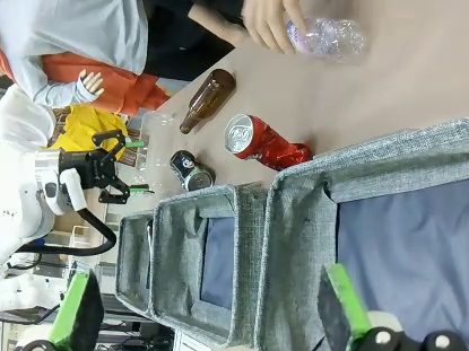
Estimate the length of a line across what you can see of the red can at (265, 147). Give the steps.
Physical span ≈ 4.3 cm
Edges: (259, 161), (274, 131)
Span in pixels = √((274 − 259)² + (161 − 131)²) = 34 px
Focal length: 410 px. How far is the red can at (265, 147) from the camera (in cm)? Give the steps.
Distance = focal length × physical span / span in pixels = 410 × 4.3 / 34 = 51.9 cm
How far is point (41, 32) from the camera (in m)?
1.133
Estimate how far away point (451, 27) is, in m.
0.354
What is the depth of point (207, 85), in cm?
80.4
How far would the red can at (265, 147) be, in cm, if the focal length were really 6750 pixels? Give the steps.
Distance = focal length × physical span / span in pixels = 6750 × 4.3 / 34 = 853.7 cm
